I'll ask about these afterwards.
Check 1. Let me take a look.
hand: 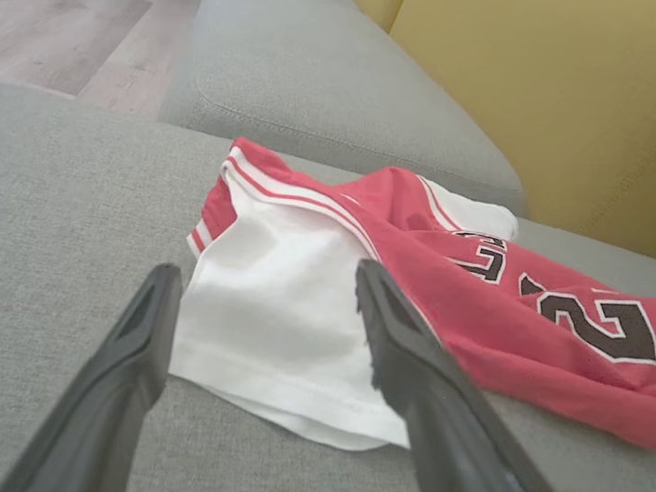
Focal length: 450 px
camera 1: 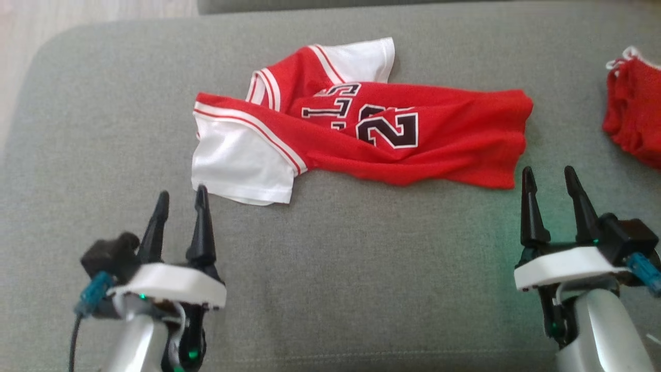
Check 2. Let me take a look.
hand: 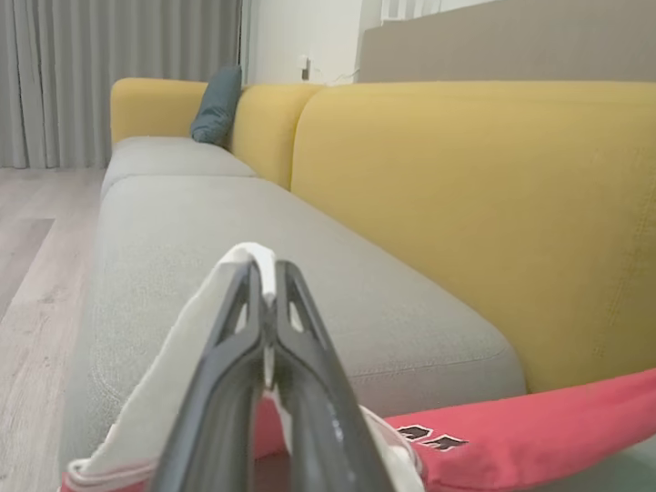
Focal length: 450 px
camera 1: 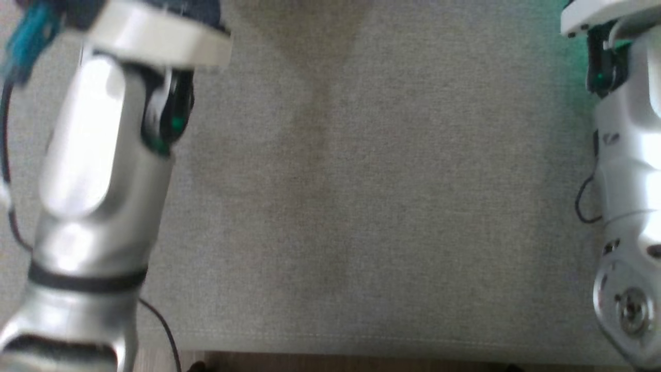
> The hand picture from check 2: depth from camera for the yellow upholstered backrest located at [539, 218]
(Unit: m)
0.648 m
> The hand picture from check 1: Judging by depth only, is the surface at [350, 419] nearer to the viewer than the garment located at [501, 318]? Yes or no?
yes
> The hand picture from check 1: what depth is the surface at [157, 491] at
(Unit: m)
0.154 m
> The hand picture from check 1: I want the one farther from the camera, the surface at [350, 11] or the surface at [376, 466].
the surface at [350, 11]
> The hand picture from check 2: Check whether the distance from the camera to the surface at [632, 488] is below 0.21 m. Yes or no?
no
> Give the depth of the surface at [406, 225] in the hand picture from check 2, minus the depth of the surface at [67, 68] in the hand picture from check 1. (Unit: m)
-0.257 m
